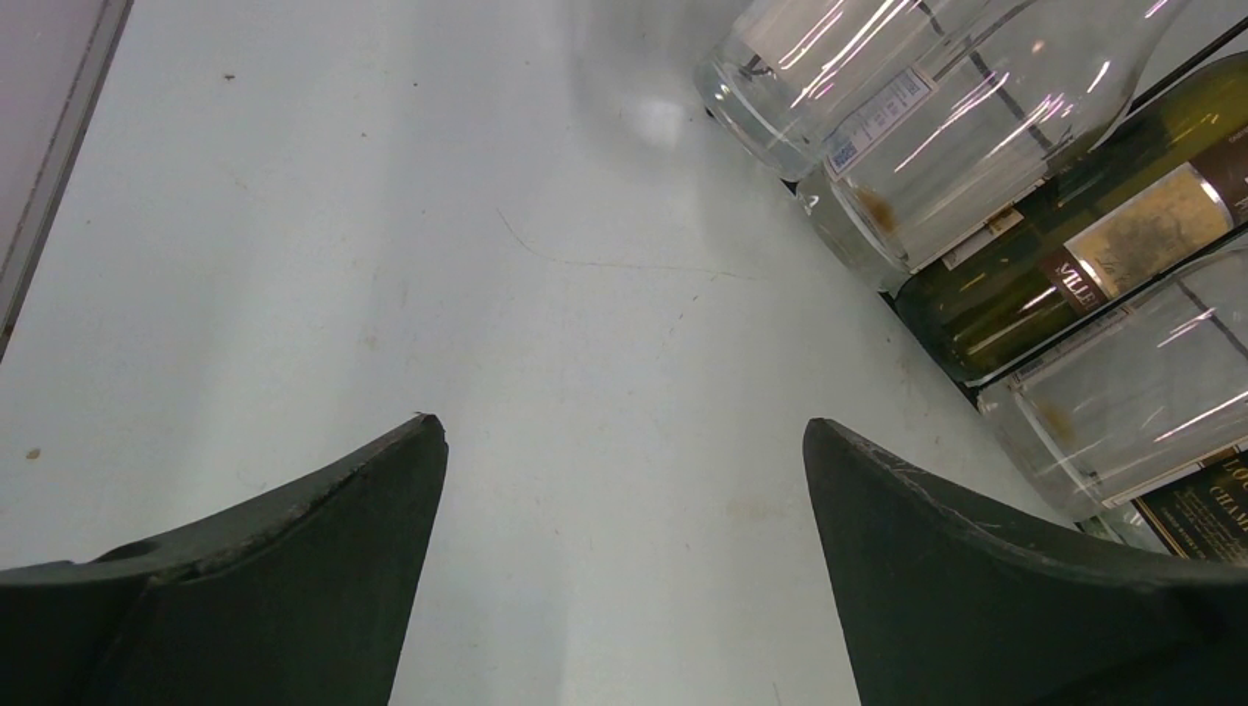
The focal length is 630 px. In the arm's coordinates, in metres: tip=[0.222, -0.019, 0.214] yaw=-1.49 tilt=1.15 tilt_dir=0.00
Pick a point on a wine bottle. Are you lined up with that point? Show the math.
Wine bottle: at (1145, 202)
Spot straight below the gripper: (556, 484)
Gap right in the picture ≈ 0.271 m
Gap up in the picture ≈ 0.127 m
Picture right, in the arm's axes = (cos(yaw), sin(yaw)) = (cos(-1.49), sin(-1.49)) = (0.081, -0.997)
Picture up, in the arm's axes = (-sin(yaw), cos(yaw)) = (0.997, 0.081)
Move = gap right × picture right + gap up × picture up = 0.271 × (0.081, -0.997) + 0.127 × (0.997, 0.081) = (0.149, -0.260) m
New position = tip + move = (0.222, -0.019) + (0.149, -0.260) = (0.371, -0.279) m
Distance to move = √(0.149² + (-0.260)²) = 0.300 m
Lined up (within 0.02 m)? 0.300 ≥ 0.02, so no
